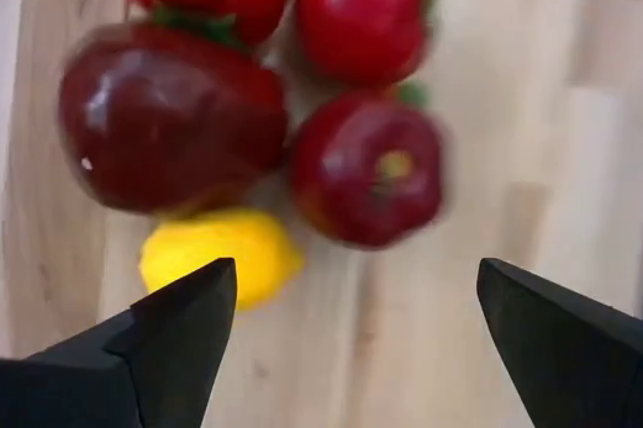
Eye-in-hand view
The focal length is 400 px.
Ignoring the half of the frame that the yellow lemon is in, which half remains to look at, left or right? right
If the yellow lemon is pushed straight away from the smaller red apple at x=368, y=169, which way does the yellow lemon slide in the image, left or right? left
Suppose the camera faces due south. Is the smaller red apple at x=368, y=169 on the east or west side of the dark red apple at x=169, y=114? west
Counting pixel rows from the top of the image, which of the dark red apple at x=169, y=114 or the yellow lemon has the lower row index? the dark red apple
